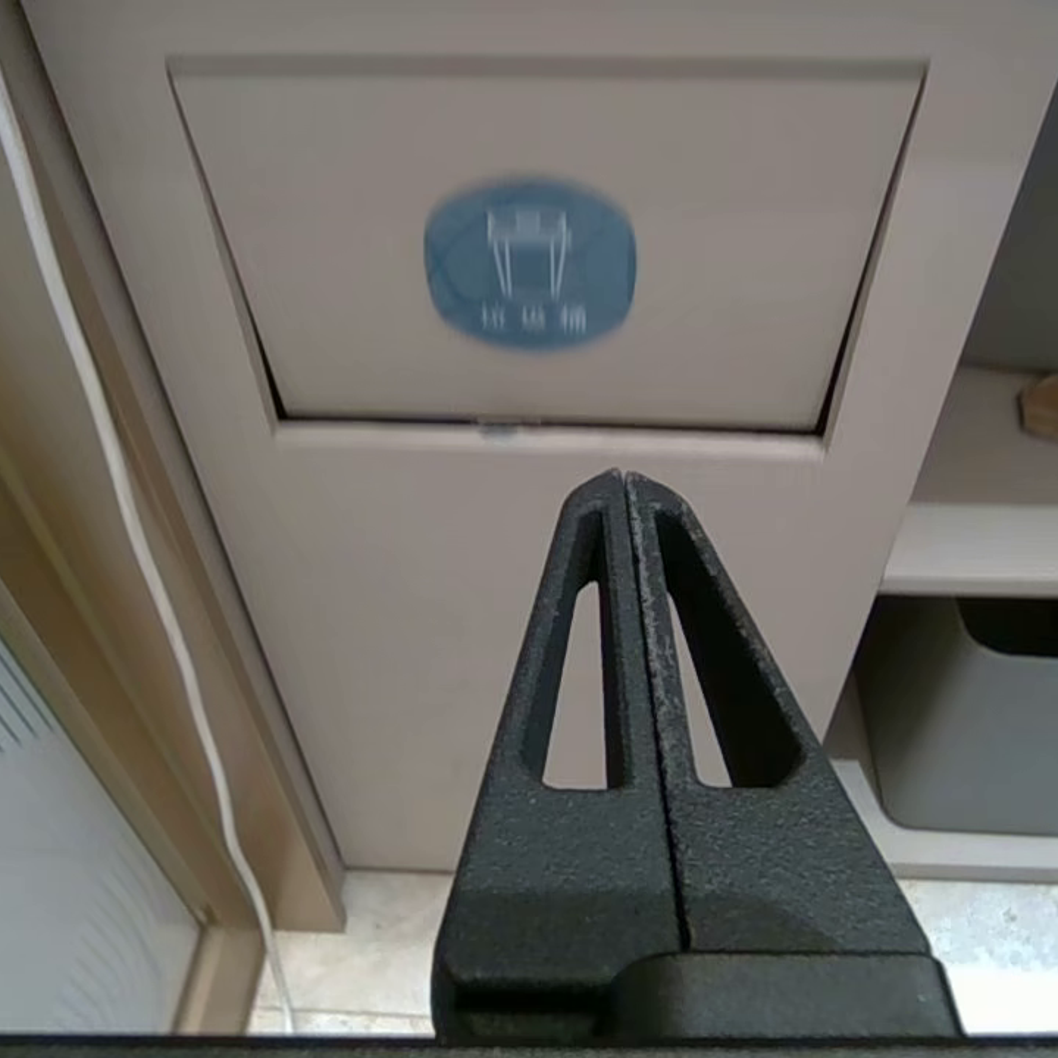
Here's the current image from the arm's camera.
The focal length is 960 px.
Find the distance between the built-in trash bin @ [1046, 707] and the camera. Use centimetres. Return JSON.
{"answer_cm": 74.1}
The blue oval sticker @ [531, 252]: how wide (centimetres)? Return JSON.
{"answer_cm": 10.0}
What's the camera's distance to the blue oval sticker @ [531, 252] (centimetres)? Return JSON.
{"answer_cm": 44.9}
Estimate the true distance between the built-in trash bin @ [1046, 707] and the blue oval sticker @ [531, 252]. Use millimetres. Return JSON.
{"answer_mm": 562}
